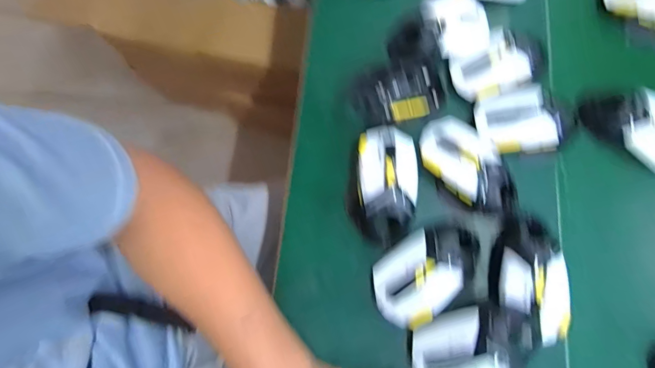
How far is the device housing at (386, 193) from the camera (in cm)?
38.6
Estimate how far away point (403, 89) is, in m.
0.39
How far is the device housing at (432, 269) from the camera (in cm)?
35.6
